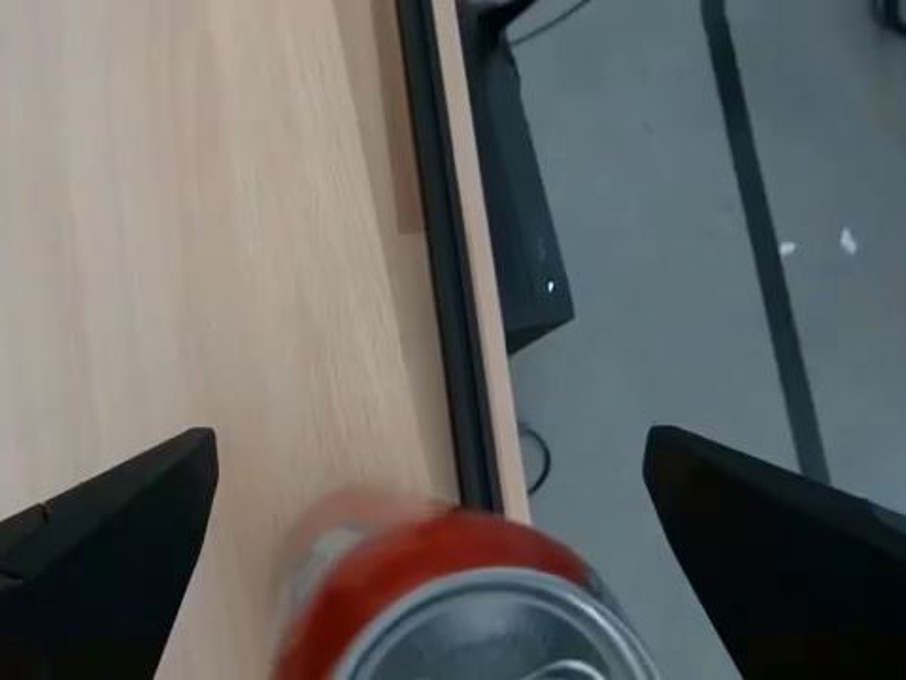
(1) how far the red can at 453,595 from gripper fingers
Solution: 2.5 centimetres
